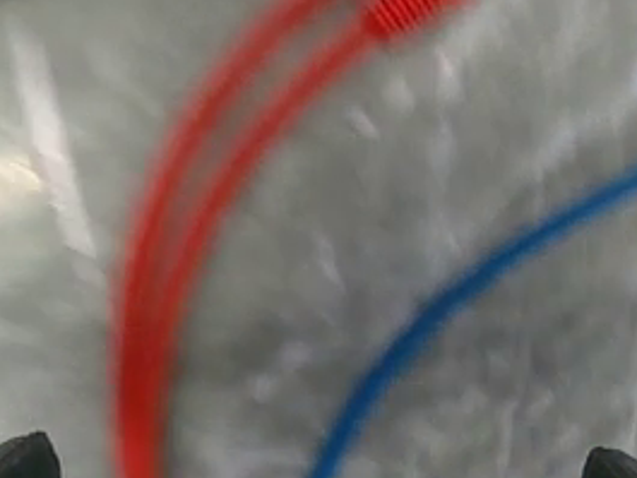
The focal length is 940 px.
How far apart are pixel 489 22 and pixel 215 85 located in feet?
0.22

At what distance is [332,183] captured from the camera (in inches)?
8.69

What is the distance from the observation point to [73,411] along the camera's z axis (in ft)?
0.69

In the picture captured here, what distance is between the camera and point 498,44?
0.745ft

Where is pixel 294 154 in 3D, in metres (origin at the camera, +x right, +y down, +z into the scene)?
(-0.005, -0.019, 0.219)

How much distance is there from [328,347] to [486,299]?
4.1 cm

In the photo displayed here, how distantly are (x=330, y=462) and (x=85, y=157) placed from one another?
0.09 metres

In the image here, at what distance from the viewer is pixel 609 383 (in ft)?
0.77

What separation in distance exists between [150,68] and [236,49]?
0.064 feet

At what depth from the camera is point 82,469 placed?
0.21 metres

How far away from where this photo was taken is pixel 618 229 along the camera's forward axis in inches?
9.23

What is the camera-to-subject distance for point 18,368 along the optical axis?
209 millimetres

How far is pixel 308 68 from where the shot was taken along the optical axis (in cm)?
20.7

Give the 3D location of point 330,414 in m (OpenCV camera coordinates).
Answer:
(0.003, 0.042, 0.223)

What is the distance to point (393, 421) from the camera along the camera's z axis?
0.23m

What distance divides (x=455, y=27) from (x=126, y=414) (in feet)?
0.38

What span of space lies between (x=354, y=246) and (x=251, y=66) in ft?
0.15

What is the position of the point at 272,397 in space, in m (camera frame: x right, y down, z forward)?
(-0.011, 0.038, 0.220)
